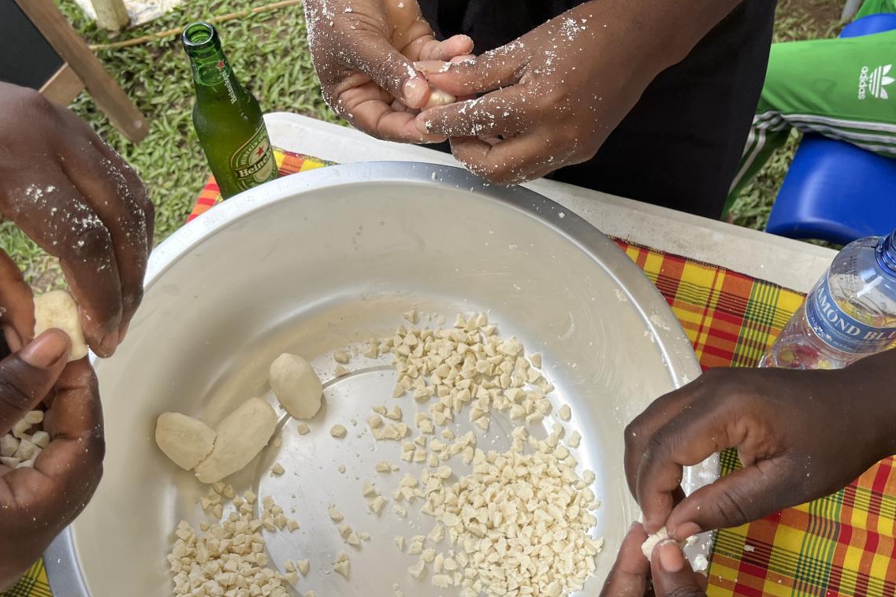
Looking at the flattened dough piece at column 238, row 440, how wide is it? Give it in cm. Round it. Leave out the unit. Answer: 4
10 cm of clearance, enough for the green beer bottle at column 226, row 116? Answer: yes
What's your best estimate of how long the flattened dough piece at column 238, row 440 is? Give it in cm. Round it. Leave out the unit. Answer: 8
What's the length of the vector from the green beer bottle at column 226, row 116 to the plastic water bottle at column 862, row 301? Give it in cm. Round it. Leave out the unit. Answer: 50
